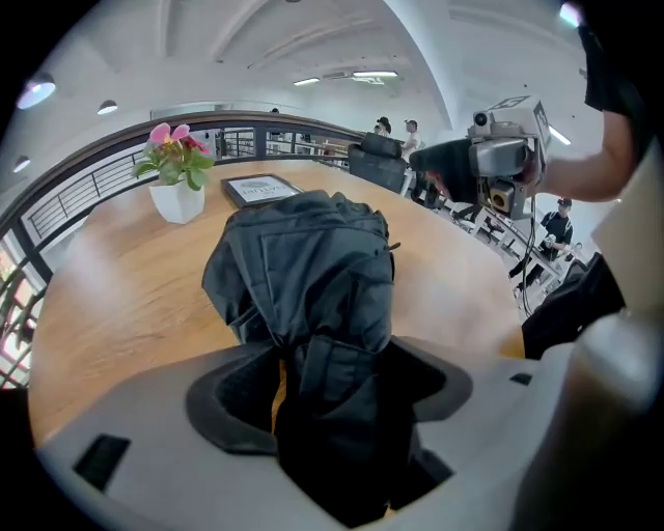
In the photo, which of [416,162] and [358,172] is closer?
[416,162]

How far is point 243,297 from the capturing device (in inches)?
3.92

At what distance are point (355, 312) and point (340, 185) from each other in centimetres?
47.8

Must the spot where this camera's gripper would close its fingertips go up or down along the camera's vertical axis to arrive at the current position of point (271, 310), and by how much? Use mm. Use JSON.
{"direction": "up", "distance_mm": 24}

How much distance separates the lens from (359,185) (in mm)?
539

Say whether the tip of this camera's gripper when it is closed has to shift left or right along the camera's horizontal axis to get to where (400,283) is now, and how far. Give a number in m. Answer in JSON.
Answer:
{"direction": "right", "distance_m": 0.079}

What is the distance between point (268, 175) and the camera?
15.81 inches

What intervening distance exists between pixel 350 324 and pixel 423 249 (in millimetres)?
247

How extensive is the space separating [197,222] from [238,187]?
152 millimetres

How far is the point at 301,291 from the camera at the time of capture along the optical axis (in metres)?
0.097

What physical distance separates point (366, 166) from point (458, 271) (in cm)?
116.5

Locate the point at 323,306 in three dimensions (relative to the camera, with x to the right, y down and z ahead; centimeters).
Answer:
(-0.6, 2.7, 9.7)

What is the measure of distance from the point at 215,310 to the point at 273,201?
0.221 m

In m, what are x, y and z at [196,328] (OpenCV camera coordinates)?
(-0.114, 0.054, 0.101)

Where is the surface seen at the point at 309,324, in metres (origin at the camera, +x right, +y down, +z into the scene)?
(-0.015, 0.039, 0.096)

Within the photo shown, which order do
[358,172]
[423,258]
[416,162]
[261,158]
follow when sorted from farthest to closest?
[358,172] > [261,158] > [423,258] > [416,162]

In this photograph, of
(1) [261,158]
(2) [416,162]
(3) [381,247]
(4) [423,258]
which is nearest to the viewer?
(3) [381,247]

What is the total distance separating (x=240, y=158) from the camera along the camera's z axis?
0.624 m

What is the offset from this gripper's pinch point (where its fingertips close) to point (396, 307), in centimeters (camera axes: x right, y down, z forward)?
(6.2, -0.5, 5.0)

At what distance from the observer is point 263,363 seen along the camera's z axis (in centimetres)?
8.1

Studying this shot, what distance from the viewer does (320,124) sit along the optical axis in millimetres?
796

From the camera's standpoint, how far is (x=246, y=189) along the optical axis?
303mm

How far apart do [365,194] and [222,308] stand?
0.470 m

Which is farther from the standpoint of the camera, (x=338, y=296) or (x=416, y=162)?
(x=416, y=162)

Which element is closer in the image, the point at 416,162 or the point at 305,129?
the point at 416,162

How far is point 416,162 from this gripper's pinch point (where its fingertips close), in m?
0.203

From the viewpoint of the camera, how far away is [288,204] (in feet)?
0.341
